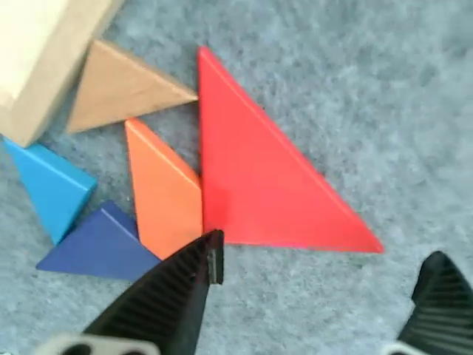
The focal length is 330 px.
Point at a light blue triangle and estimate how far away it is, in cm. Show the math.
Pixel: (60, 188)
Edge pixels: (27, 192), (77, 168)
Size in the image = sqrt((77 - 27)**2 + (192 - 168)**2) = 55 px
Physical size ~ 2.0 cm
Depth = focal length * physical size / size in the image = 330 * 2.0 / 55 = 12.0 cm
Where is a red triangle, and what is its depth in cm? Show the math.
Pixel: (264, 194)
Edge pixels: (204, 227), (294, 146)
Size in the image = sqrt((294 - 204)**2 + (227 - 146)**2) = 121 px
Physical size ~ 4.6 cm
Depth = focal length * physical size / size in the image = 330 * 4.6 / 121 = 12.5 cm
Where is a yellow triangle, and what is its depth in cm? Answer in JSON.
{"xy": [120, 88], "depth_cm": 10.6}
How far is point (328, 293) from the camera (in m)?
0.148
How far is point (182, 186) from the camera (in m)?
0.119
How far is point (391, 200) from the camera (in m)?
0.127
